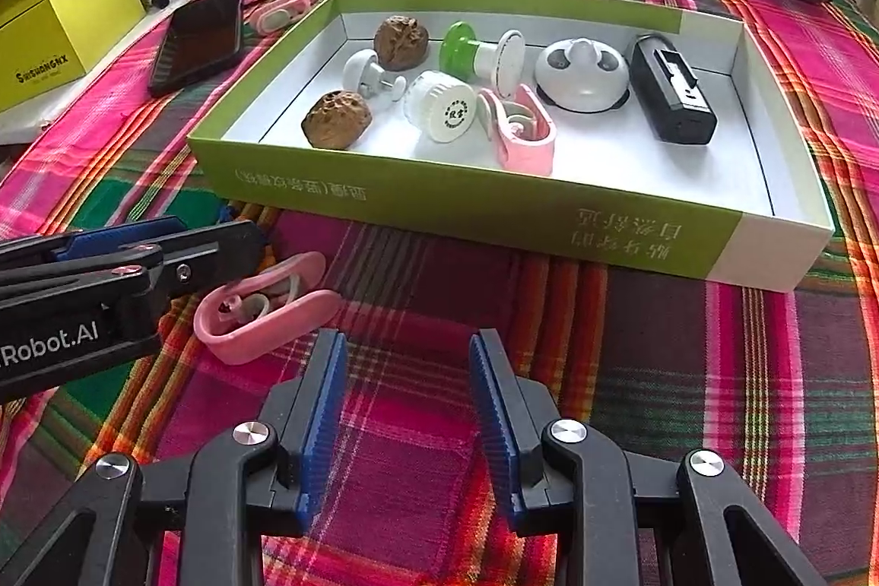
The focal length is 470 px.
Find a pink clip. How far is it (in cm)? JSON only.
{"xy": [248, 318], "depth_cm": 14.8}
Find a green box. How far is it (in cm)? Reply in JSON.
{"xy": [641, 201], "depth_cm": 12.0}
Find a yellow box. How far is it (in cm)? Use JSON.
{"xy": [49, 26], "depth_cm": 32.8}
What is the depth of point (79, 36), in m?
0.356
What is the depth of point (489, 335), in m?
0.113
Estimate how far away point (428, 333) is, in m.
0.144
